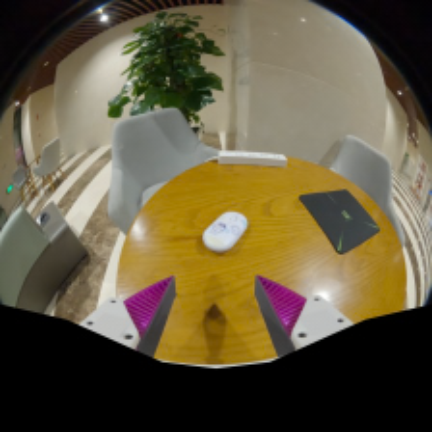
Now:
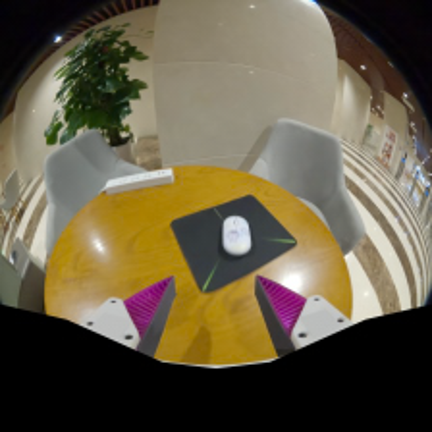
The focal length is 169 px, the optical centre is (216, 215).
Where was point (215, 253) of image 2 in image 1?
[337, 225]
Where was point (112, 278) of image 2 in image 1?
[253, 235]
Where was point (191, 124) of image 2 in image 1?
[278, 124]
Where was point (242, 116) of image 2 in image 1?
[319, 127]
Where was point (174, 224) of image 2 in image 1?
[302, 198]
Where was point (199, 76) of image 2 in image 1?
[289, 83]
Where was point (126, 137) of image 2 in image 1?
[195, 127]
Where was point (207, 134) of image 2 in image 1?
[290, 136]
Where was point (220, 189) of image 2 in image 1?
[325, 181]
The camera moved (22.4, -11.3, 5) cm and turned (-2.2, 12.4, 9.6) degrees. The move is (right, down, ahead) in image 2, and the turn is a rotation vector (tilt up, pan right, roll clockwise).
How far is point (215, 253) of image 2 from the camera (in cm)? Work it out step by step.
In image 1: (337, 225)
Lens distortion: too large to triangulate
Depth ≈ 34.6 cm
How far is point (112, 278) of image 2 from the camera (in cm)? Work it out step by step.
In image 1: (253, 235)
Lens distortion: too large to triangulate
Depth ≈ 28.8 cm
